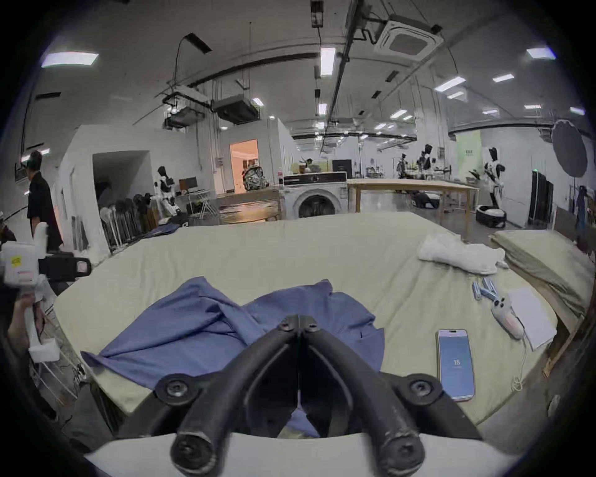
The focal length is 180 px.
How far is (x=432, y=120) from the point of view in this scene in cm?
420.4

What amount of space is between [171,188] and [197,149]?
312.4 centimetres

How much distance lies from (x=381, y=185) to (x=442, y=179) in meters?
3.316

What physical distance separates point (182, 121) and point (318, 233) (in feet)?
21.935

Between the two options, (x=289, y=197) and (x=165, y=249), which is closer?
(x=165, y=249)

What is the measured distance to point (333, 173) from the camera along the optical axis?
152.6 centimetres

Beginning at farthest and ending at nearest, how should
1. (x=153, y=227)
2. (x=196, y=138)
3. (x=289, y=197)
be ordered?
1. (x=196, y=138)
2. (x=153, y=227)
3. (x=289, y=197)

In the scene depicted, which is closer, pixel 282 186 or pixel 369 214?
pixel 369 214

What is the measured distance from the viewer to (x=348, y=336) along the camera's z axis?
29.1cm

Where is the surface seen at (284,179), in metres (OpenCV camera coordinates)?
(-0.123, -0.558, 1.589)

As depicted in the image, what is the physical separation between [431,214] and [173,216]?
5819 millimetres

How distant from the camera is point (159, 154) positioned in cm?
392.0

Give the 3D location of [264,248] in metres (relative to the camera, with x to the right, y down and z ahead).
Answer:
(-0.139, 0.041, 0.732)

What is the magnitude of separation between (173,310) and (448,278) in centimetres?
78.8

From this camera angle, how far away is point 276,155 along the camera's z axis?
6145 millimetres

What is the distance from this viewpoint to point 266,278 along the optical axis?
523mm

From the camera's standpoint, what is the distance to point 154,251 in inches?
31.03

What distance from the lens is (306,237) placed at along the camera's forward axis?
0.807 m

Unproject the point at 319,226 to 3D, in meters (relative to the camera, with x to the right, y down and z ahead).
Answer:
(0.115, -0.063, 0.932)

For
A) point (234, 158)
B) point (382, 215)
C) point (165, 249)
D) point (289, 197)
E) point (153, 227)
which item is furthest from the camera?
point (234, 158)

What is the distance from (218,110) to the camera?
426.6cm

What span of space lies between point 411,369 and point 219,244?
2.862ft
